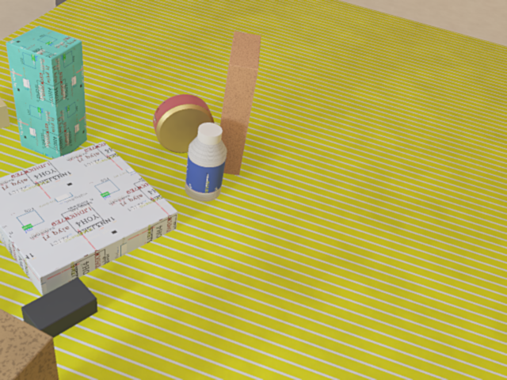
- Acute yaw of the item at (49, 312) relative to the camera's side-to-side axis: 45 deg
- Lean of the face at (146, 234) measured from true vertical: 0 deg
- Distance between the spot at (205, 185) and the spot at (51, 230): 201 millimetres
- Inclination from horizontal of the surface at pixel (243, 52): 0 deg
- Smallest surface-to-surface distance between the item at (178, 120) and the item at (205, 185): 54 millimetres
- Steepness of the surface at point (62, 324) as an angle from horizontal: 90 deg
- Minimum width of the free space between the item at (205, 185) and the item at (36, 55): 166 millimetres
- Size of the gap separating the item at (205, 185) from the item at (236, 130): 17 millimetres
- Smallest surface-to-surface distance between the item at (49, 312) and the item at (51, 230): 16 millimetres
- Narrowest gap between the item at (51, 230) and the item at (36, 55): 24 millimetres
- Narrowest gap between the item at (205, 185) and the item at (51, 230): 52 millimetres
